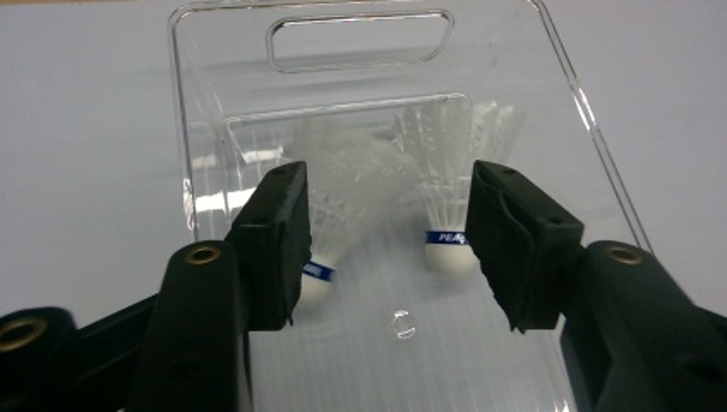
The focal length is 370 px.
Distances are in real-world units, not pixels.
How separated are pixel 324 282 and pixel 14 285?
13.9 cm

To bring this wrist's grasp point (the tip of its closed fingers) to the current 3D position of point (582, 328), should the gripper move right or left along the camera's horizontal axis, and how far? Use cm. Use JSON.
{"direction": "right", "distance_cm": 3.0}

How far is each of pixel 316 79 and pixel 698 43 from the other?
0.303 m

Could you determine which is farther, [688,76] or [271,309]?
[688,76]

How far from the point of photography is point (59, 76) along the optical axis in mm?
202

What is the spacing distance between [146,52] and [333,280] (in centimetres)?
17.1

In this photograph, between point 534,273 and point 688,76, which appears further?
point 688,76

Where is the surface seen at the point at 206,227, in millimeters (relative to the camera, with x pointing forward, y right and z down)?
(187, -79, 11)

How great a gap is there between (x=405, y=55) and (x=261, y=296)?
0.205 meters

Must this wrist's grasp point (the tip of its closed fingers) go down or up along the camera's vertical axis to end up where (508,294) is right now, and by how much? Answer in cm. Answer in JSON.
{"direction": "down", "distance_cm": 1.8}

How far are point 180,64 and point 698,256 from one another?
0.333 metres

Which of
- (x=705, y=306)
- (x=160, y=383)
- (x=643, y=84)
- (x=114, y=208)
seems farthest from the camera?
(x=643, y=84)

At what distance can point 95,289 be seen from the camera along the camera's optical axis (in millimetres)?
170

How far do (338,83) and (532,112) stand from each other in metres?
0.128

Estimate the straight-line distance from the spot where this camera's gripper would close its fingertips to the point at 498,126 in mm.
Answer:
80

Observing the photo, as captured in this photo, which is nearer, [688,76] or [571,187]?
[571,187]

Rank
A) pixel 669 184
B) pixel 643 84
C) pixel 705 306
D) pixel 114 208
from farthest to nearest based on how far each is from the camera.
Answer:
pixel 643 84 > pixel 669 184 > pixel 705 306 > pixel 114 208

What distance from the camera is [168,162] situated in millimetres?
196

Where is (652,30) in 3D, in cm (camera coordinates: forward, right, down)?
(28.8, 22.5, -13.8)

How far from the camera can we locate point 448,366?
0.183 metres

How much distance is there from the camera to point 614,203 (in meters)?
0.230

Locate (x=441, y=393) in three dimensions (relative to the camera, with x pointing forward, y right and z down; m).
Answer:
(0.178, 0.037, 0.090)

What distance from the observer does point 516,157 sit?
23.0 cm

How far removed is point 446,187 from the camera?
171 mm

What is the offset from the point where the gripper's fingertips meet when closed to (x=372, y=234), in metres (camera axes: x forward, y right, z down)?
(0.088, -0.005, 0.013)

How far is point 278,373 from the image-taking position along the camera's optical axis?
170 mm

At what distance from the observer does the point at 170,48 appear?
21.8cm
